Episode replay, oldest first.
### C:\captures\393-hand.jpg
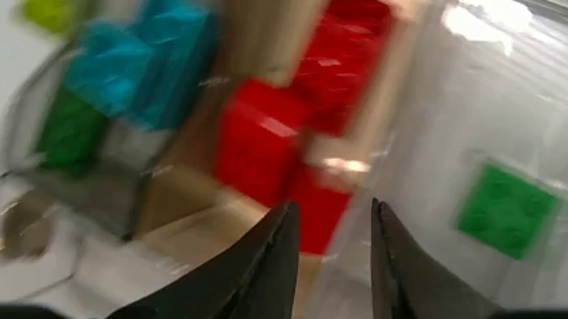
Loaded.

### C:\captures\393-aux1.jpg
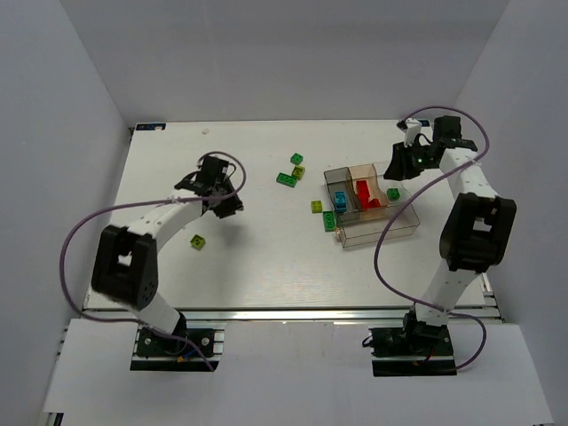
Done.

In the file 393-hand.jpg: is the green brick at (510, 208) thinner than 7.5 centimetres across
yes

